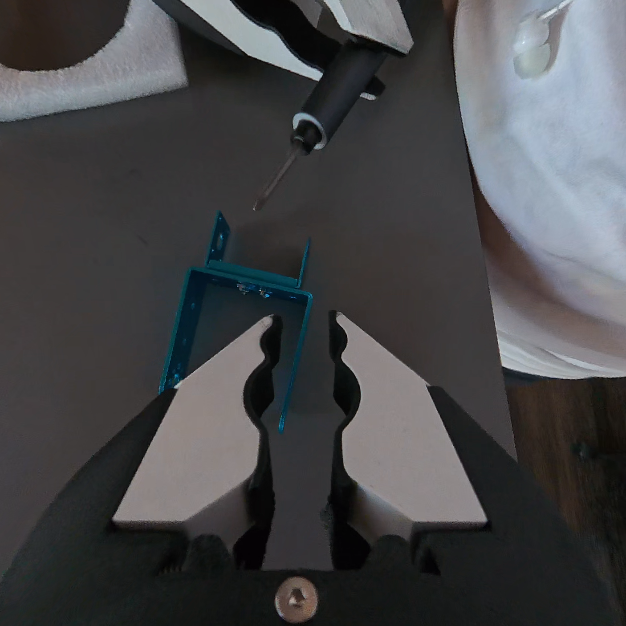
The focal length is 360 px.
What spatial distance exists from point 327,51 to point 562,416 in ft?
4.617

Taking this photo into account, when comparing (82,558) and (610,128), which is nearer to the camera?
(82,558)

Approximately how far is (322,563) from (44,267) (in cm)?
20.2

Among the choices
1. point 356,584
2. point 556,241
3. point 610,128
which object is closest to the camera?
point 356,584

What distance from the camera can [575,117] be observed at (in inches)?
5.89

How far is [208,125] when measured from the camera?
196 mm

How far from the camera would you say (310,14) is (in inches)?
6.88

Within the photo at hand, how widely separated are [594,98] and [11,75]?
255 mm

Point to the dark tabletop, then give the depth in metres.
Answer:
(65, 246), 0.184 metres

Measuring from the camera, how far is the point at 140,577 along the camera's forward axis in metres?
0.052

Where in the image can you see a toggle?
[532, 52]

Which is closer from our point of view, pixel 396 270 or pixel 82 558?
pixel 82 558

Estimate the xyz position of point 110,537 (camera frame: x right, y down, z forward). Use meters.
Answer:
(-0.035, 0.039, 0.057)

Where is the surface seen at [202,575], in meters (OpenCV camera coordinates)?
(-0.016, 0.039, 0.048)

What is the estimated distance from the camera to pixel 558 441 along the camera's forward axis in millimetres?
1182

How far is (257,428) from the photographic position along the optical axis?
0.262 feet

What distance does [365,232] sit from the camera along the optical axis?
0.190 metres

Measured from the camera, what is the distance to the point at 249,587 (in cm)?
4.7

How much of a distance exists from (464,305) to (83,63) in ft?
0.726
